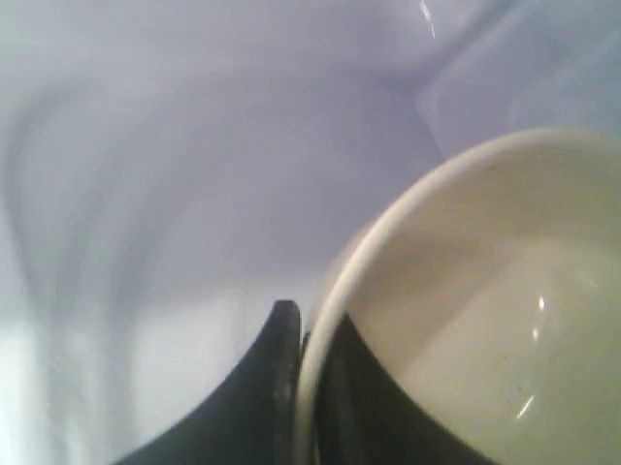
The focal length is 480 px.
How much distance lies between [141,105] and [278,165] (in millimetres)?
84

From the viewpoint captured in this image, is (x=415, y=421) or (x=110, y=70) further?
(x=110, y=70)

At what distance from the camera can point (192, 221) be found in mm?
240

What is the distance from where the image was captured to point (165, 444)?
6.1 cm

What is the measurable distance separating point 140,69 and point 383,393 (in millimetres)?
240

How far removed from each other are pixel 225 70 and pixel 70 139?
111 mm

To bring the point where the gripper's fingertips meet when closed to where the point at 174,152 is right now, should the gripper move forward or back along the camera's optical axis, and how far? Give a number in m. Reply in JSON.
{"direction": "forward", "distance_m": 0.133}

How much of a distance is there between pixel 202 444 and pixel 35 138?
19.5 centimetres

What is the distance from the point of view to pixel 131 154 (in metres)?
0.24

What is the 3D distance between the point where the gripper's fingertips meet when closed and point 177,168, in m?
0.16

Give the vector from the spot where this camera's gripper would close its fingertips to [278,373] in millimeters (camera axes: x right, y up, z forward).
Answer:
(-5, 4, -37)

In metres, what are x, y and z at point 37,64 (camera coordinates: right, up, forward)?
(-0.129, 0.070, 0.229)

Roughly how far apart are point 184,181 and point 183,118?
1.61 inches

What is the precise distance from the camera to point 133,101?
0.827 feet

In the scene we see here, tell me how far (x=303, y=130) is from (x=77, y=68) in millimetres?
138

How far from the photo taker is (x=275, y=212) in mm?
272

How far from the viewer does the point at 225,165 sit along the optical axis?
268 millimetres

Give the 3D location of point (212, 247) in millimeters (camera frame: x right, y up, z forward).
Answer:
(-49, -18, 239)

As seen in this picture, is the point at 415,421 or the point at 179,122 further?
the point at 179,122

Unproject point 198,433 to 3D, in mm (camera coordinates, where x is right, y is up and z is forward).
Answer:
(-15, -30, 64)

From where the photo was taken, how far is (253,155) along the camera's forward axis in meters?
0.28

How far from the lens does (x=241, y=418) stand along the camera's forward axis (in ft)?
0.23

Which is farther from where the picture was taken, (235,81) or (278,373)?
(235,81)

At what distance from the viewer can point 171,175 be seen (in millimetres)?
245
